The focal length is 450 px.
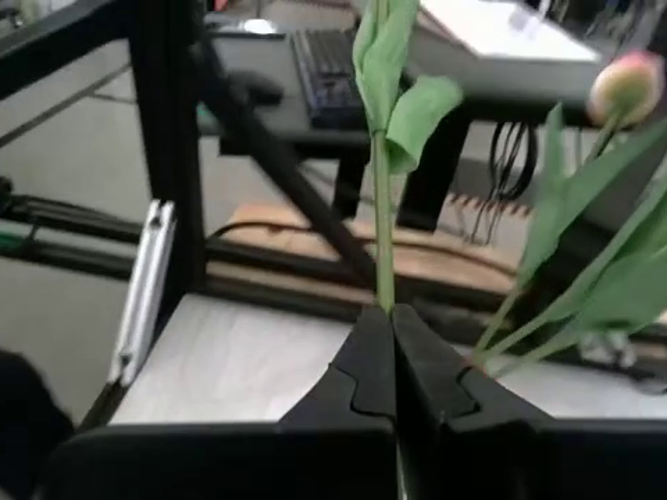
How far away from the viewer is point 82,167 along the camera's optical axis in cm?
209.8

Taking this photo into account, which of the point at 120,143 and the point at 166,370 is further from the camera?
the point at 120,143

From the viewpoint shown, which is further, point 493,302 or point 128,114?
point 128,114

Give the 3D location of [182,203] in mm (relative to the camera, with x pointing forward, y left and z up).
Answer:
(387, 129, 40)

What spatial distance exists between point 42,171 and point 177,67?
83.21 inches

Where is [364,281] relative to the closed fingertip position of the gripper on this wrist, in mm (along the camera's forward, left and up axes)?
(304, -16, -10)

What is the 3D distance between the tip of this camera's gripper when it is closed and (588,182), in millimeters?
203

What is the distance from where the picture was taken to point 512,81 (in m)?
0.669

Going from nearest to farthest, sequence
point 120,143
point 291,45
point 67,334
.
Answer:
point 291,45, point 67,334, point 120,143

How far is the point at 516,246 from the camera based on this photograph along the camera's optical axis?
56.7 cm

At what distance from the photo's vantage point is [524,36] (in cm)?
84.5

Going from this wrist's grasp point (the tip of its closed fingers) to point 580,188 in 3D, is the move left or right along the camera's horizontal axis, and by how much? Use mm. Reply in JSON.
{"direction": "right", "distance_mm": 128}

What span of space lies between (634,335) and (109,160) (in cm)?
226.5

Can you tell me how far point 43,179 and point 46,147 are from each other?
0.313m

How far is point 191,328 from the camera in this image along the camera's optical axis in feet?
1.376

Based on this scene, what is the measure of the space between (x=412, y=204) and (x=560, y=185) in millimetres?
468

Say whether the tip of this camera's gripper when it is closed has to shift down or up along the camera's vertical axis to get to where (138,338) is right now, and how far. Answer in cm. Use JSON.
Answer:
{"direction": "down", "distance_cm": 5.4}

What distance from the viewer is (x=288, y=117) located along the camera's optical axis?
0.640 m

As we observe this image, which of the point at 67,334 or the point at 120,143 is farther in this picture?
the point at 120,143

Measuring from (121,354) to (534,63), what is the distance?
771 mm

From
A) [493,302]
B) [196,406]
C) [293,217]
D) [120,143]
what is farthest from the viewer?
[120,143]

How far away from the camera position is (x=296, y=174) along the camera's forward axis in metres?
0.363

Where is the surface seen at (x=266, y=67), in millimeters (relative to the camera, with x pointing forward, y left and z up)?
(778, 116, 315)

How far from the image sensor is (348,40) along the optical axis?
2.804 feet

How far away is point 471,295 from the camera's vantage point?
479 mm

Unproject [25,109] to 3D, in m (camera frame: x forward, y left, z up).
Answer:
(2.444, 1.658, 0.760)

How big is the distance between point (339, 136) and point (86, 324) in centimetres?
117.9
